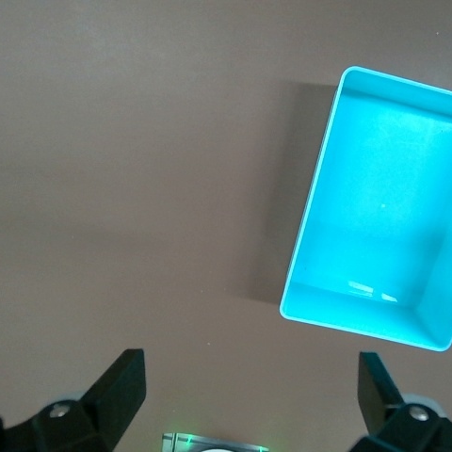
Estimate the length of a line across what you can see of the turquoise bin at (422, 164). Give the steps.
Real span ≈ 32.3 cm
Opposite edges: (378, 338), (444, 89)
Span in pixels = √((444 − 378)² + (338 − 89)²) = 258 px
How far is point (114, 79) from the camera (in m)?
0.505
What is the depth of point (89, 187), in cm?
54.5
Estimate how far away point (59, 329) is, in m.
0.608
